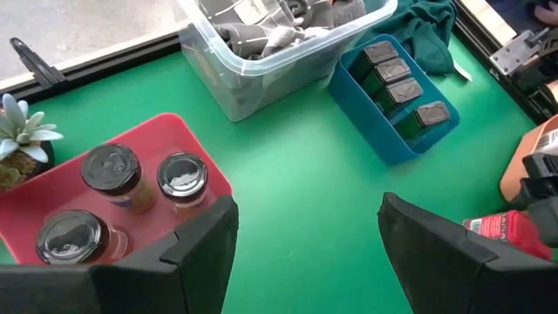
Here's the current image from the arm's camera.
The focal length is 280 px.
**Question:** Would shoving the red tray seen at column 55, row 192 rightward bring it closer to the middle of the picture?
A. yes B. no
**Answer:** A

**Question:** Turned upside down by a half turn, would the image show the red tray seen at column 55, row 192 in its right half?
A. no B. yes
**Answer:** B

